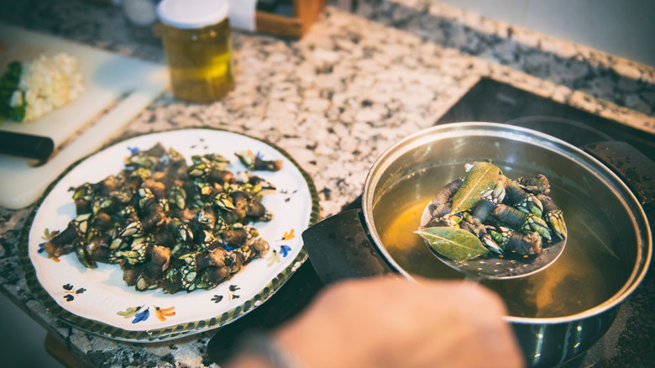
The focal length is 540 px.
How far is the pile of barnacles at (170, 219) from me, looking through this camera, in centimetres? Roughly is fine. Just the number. 54
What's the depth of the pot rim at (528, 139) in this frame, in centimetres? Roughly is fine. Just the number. 52
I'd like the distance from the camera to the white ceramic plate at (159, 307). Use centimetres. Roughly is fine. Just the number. 48
